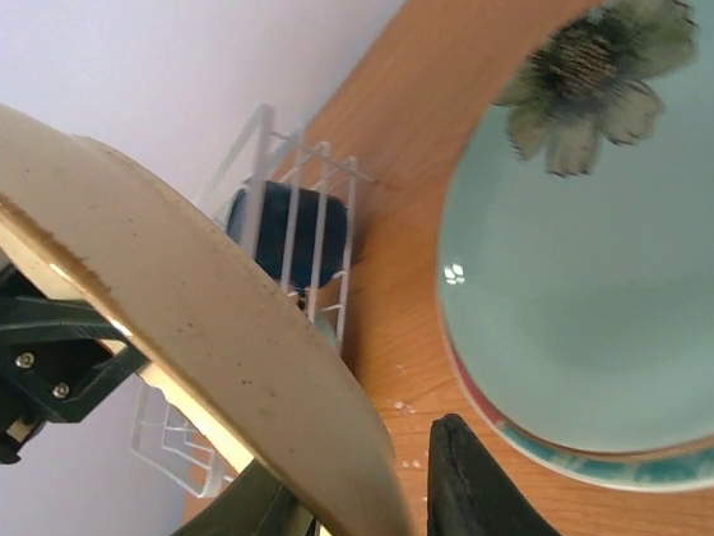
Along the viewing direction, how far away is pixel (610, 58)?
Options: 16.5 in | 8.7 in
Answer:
8.7 in
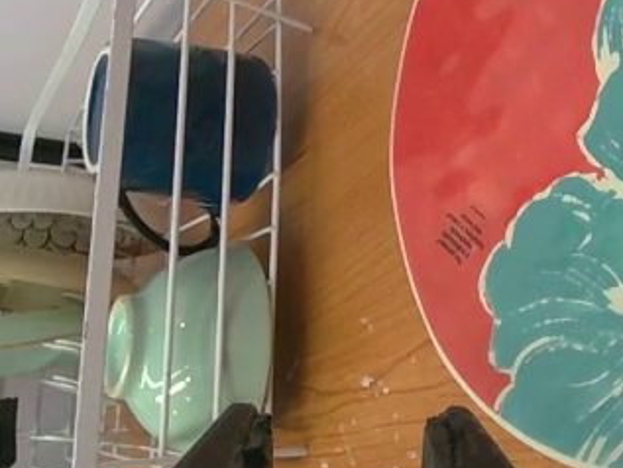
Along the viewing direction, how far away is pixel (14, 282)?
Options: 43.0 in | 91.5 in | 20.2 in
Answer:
20.2 in
